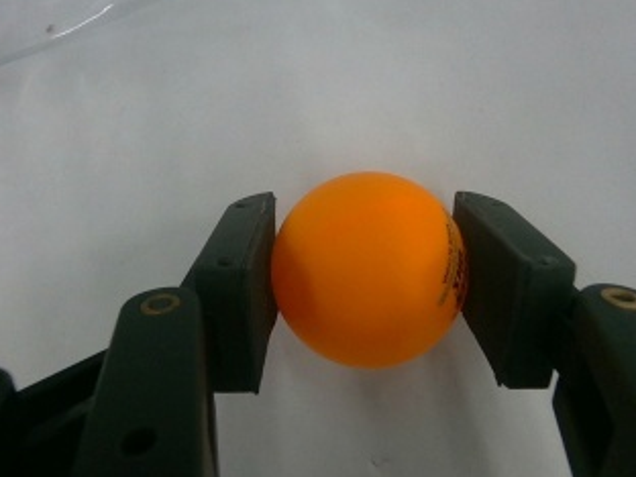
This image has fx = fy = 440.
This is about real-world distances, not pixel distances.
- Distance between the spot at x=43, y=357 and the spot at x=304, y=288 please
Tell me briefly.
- Around 7.8 cm.
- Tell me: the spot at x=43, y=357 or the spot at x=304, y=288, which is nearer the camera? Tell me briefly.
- It's the spot at x=304, y=288.
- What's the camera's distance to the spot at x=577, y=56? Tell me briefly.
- Somewhere near 11.8 cm.
